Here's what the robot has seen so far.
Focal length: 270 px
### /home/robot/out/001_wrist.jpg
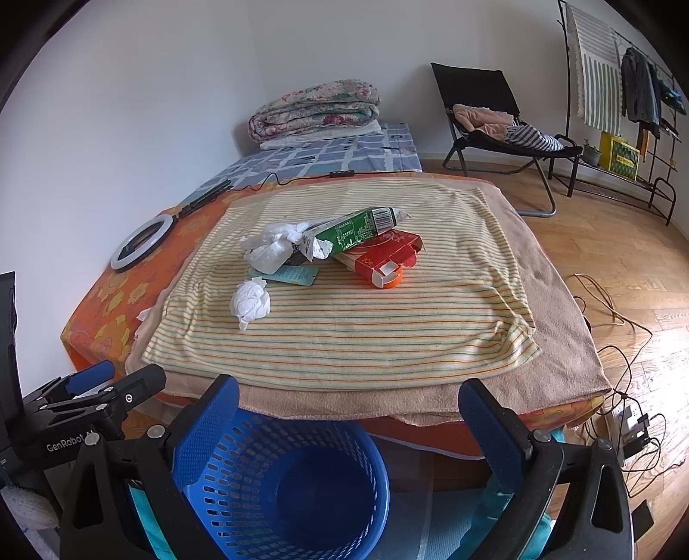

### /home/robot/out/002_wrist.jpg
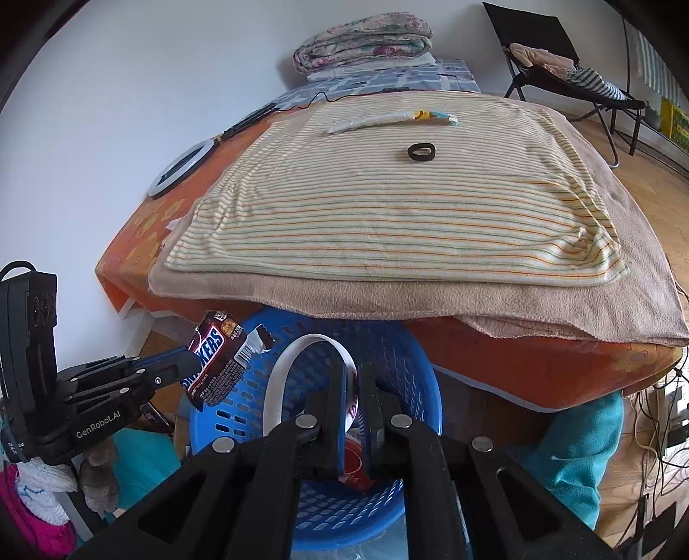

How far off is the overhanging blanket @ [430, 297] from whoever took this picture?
0.176 m.
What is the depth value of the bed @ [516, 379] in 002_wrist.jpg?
0.245 m.
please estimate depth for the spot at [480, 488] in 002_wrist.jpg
0.049 m.
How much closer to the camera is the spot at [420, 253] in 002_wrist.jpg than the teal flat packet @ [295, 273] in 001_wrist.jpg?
0.169 m.
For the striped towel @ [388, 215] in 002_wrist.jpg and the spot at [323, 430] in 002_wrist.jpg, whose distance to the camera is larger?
The striped towel @ [388, 215] in 002_wrist.jpg.
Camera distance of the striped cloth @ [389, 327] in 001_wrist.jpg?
0.294 m.
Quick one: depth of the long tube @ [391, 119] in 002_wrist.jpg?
0.326 m.
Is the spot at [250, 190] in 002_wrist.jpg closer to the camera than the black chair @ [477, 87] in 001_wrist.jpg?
Yes.
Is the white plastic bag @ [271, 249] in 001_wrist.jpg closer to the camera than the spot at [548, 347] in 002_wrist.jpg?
No.
